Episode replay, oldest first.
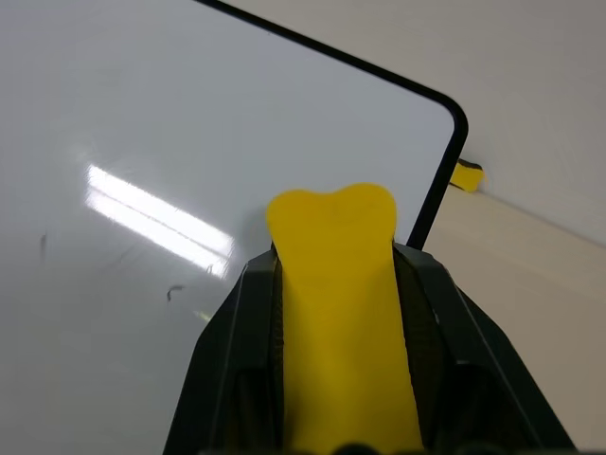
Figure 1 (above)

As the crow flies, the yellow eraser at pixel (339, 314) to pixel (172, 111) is 8.7 cm.
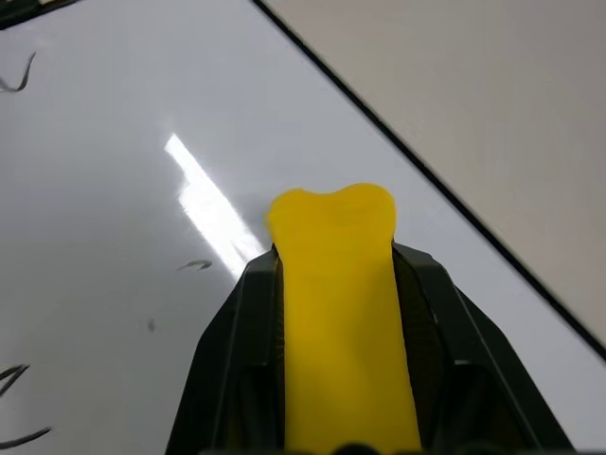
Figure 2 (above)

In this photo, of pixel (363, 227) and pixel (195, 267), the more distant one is pixel (195, 267).
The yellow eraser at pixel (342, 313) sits 8.3 cm from the camera.
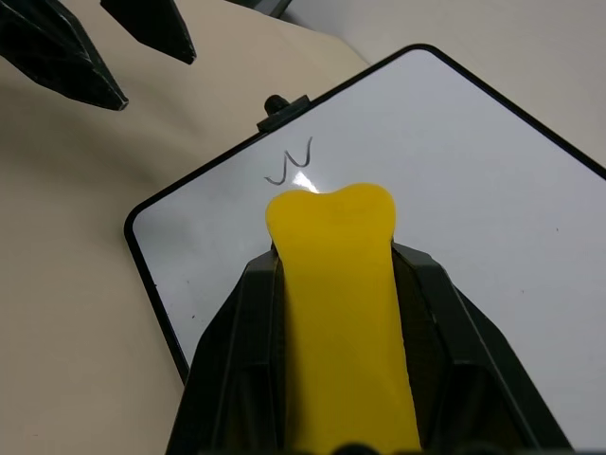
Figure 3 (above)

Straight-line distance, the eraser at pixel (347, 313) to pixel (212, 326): 3.1 cm.
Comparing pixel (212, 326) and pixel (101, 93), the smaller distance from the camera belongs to pixel (212, 326).
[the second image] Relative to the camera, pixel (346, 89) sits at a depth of 14.5 cm.
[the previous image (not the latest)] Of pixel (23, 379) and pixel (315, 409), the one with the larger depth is pixel (23, 379).
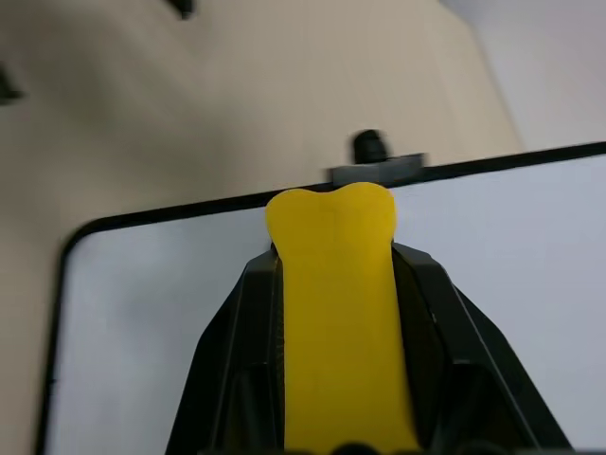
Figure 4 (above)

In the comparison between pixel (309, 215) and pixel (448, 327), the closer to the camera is pixel (448, 327).
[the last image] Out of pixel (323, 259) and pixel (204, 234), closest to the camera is pixel (323, 259).
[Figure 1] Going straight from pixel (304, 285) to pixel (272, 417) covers 3.2 cm.
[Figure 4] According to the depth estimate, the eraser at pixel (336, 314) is 8.3 cm from the camera.
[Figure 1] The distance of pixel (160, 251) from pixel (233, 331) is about 5.2 cm.
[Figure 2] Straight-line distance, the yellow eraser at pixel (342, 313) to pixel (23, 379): 9.0 cm.
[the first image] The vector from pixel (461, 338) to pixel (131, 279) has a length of 8.6 cm.
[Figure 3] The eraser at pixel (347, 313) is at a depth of 8.3 cm.
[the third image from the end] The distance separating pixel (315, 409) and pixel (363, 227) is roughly 4.4 cm.
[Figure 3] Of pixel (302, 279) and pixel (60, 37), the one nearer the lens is pixel (302, 279).
